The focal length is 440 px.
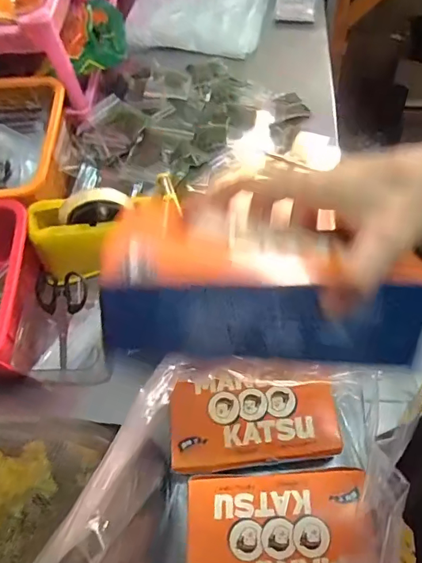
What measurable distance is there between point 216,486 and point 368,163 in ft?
1.101

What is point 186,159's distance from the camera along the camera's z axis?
0.709m

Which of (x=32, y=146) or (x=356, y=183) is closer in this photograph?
(x=356, y=183)

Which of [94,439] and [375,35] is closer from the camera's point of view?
[94,439]

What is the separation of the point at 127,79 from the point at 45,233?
41.4 centimetres

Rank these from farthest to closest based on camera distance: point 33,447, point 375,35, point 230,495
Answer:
point 375,35
point 33,447
point 230,495

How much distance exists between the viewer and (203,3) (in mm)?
940

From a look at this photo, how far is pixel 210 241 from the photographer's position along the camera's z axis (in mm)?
258

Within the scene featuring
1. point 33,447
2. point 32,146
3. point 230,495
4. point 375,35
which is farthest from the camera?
point 375,35

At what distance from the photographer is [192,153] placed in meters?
0.716

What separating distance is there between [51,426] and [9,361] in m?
0.124

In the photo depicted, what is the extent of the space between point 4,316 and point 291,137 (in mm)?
498

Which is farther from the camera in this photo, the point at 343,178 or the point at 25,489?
the point at 25,489

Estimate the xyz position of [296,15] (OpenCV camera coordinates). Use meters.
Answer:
(0.170, -0.513, 0.877)

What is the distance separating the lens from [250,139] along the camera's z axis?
28.25 inches

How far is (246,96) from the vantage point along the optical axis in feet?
2.518

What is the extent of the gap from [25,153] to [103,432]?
46.9 centimetres

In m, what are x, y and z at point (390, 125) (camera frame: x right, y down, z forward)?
(0.616, -0.527, 1.485)

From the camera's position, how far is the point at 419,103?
4.740ft

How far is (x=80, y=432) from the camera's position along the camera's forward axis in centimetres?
45.1

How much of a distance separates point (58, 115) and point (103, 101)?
0.141 m

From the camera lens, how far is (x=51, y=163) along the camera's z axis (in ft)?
2.164

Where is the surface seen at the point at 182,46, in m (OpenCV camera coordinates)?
(-0.050, -0.460, 0.912)
